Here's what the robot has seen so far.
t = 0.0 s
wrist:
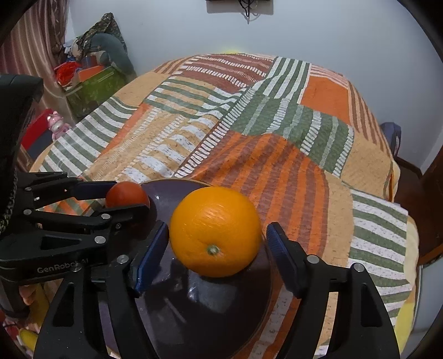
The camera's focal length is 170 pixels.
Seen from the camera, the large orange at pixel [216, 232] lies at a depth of 8.8 cm.
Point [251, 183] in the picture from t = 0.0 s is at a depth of 19.2 cm.
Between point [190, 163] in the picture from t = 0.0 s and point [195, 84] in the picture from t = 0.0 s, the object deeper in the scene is point [195, 84] in the picture from t = 0.0 s.
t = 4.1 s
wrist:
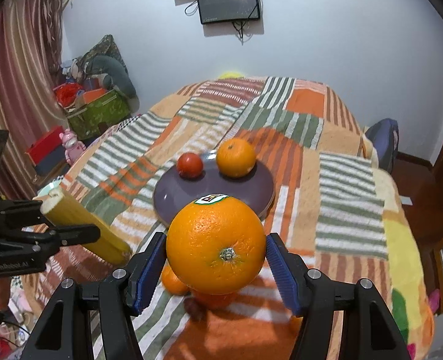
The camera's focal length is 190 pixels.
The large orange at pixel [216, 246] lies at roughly 9.1 cm from the camera.
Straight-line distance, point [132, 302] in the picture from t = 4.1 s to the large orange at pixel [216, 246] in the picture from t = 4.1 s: 4.9 cm.
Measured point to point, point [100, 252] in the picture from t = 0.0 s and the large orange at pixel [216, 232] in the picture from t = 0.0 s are 6.6 cm apart.
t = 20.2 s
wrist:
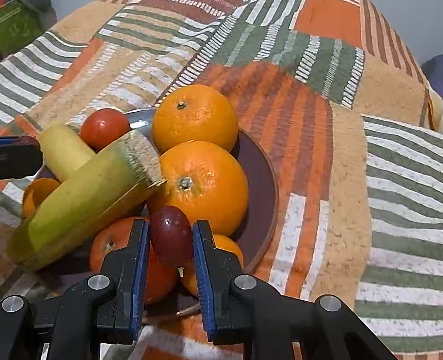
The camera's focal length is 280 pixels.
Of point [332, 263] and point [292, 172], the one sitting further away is point [292, 172].
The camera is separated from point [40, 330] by 5.6 cm.
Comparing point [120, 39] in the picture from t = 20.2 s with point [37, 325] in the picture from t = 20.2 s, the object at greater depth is point [120, 39] in the picture from t = 20.2 s.
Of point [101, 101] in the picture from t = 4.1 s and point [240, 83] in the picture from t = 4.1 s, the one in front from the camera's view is point [240, 83] in the picture from t = 4.1 s.
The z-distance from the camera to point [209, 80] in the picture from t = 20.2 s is 30.2 cm.
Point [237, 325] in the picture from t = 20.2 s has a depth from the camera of 6.9 cm.
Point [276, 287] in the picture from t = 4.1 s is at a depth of 17.3 cm.
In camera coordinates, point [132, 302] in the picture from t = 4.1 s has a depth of 5.6 cm.
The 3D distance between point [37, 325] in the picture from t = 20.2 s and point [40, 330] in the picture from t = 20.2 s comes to 0.2 cm.
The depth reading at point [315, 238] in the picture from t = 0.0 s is 13.9 cm.
